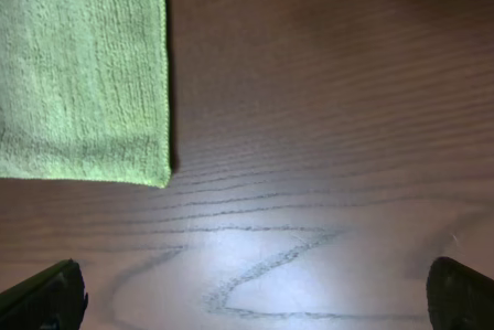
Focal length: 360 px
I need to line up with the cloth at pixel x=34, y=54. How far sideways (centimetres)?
left 14.9
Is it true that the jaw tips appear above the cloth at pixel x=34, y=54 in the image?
no
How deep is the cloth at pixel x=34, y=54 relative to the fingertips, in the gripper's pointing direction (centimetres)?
17.7
